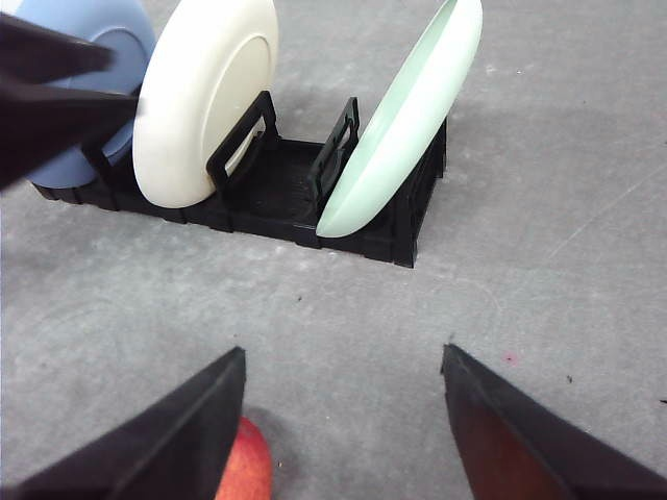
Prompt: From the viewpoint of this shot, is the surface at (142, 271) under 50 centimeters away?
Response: yes

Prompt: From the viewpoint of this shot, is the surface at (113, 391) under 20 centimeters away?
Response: no

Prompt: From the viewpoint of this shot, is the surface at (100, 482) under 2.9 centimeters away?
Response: no

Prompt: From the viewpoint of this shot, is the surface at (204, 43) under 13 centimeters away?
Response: no

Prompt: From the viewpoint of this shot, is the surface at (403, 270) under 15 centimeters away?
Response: no

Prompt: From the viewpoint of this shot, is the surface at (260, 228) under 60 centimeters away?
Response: yes

